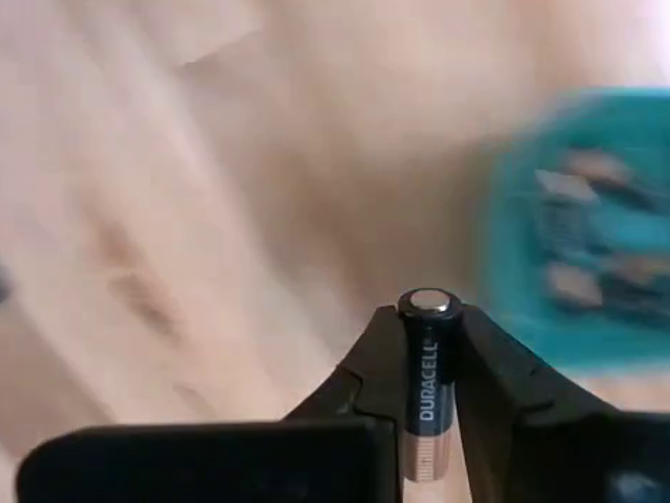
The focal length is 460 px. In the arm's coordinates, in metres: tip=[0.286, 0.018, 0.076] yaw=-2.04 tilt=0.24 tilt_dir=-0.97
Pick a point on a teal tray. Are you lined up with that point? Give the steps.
Teal tray: pixel (659, 236)
Spot straight below the gripper: (387, 262)
Error right in the picture ≈ 0.129 m
Error up in the picture ≈ 0.009 m
Picture right, in the arm's axes = (cos(yaw), sin(yaw)) = (cos(-2.04), sin(-2.04)) = (-0.452, -0.892)
Picture up, in the arm's axes = (-sin(yaw), cos(yaw)) = (0.892, -0.452)
Move = error right · picture right + error up · picture up = 0.129 · (-0.452, -0.892) + 0.009 · (0.892, -0.452) = (-0.050, -0.119) m
New position = tip + move = (0.286, 0.018) + (-0.050, -0.119) = (0.236, -0.101) m
Length of the move = √((-0.050)² + (-0.119)²) = 0.129 m
Lined up (within 0.02 m)? 0.129 ≥ 0.02, so no
